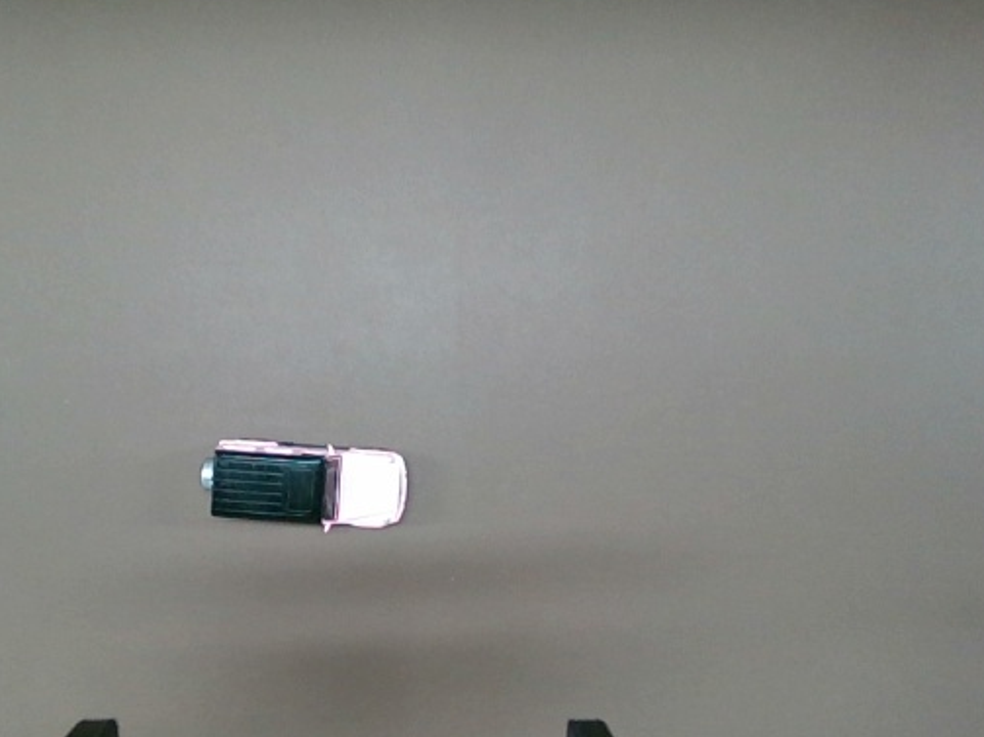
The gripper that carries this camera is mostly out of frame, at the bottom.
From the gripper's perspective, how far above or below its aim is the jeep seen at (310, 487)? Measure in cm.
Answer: 1 centimetre up.
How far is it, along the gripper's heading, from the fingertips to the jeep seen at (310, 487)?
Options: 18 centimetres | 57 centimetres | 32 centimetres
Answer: 32 centimetres
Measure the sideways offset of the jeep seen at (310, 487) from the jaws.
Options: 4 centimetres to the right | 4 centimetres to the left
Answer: 4 centimetres to the left
